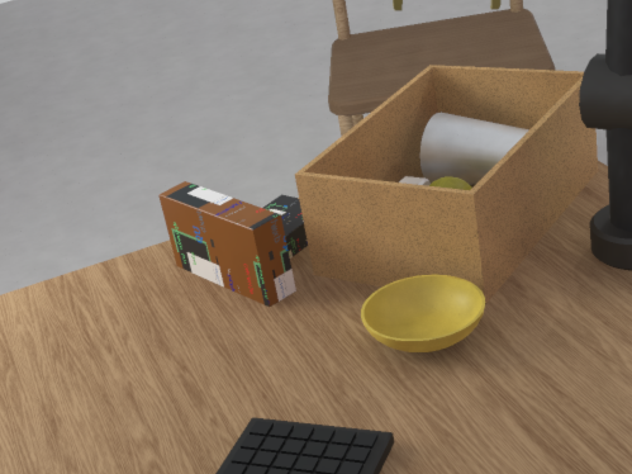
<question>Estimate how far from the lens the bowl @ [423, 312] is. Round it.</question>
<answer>About 44 inches</answer>
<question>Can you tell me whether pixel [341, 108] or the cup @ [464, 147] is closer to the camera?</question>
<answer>The cup @ [464, 147]</answer>
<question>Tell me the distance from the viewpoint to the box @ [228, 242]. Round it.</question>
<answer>About 47 inches</answer>
